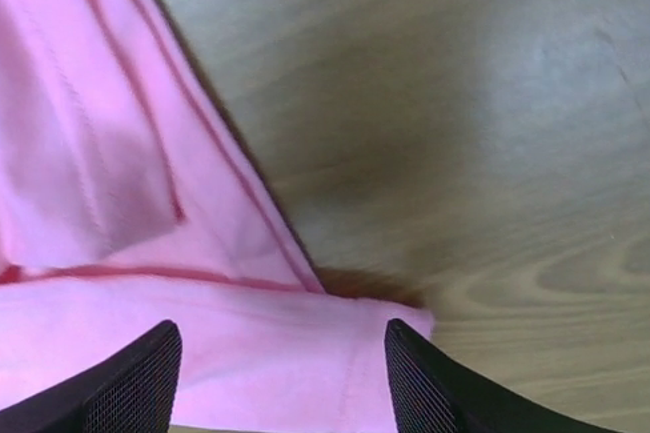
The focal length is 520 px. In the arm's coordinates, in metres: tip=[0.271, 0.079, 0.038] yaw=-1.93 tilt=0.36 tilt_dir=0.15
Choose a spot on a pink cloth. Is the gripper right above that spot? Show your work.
Pink cloth: pixel (67, 200)
Going straight down, the gripper lands at: (296, 281)
Offset right in the picture ≈ -0.058 m
Offset up in the picture ≈ 0.036 m
Picture right, in the arm's axes = (cos(yaw), sin(yaw)) = (cos(-1.93), sin(-1.93)) = (-0.352, -0.936)
Picture up, in the arm's axes = (-sin(yaw), cos(yaw)) = (0.936, -0.352)
Move = offset right × picture right + offset up × picture up = -0.058 × (-0.352, -0.936) + 0.036 × (0.936, -0.352) = (0.054, 0.042) m
Goal = tip + move = (0.271, 0.079) + (0.054, 0.042) = (0.325, 0.121) m
Length of the move = √(0.054² + 0.042²) = 0.068 m
Lined up (within 0.02 m)? 0.068 ≥ 0.02, so no
